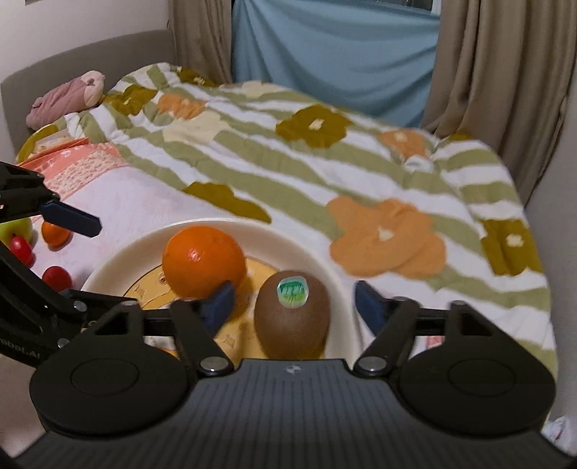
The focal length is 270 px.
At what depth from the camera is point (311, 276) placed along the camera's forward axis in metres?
0.175

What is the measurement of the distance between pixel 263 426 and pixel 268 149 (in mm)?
756

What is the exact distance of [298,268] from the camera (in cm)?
20.7

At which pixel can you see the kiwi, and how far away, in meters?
[292,321], 0.150 meters

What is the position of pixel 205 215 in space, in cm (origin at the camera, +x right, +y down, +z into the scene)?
(-9.6, -1.0, 28.6)

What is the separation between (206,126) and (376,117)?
2.831ft

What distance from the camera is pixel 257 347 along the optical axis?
171 millimetres

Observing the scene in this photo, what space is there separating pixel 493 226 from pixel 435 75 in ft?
2.228

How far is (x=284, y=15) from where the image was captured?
113.5 cm

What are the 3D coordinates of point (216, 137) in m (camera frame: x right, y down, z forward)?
(-0.234, -0.268, 0.780)

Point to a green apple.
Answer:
[14, 229]

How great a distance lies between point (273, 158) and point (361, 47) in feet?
2.875

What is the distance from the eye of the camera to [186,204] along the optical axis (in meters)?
0.296

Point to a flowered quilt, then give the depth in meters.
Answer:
(325, 173), 0.686 meters

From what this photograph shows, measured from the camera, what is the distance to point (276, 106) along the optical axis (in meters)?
0.975

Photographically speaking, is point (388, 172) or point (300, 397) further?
point (388, 172)

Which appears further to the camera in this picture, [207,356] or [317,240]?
[317,240]

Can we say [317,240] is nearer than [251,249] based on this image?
No

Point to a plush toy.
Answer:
(69, 96)

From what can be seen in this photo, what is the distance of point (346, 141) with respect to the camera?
2.403 ft

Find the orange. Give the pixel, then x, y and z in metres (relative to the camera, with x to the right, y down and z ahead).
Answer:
[204,262], at (-0.056, 0.025, 0.166)

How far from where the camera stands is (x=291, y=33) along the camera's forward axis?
3.904 ft

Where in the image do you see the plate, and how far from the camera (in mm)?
(119, 253), 185 mm
